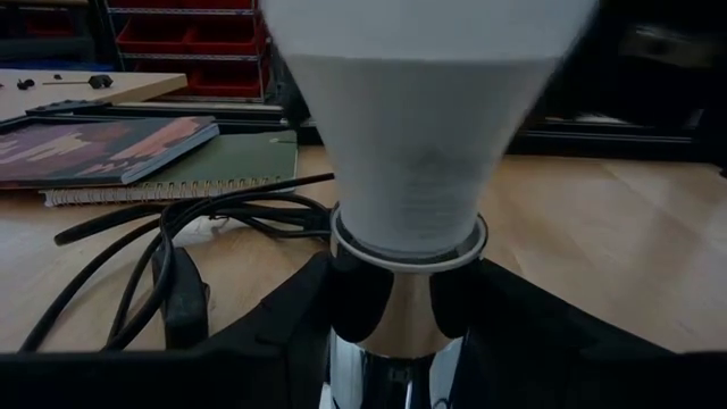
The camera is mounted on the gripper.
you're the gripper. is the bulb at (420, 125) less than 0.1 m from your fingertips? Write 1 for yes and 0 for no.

1

